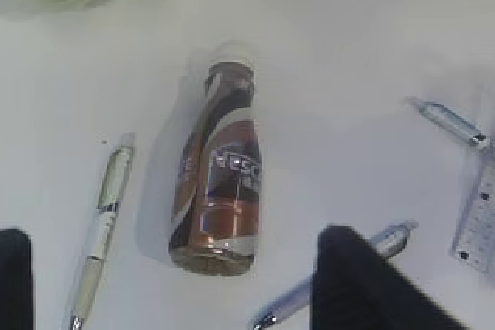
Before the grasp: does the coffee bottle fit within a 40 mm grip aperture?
No
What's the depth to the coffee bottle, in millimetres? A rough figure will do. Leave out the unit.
490
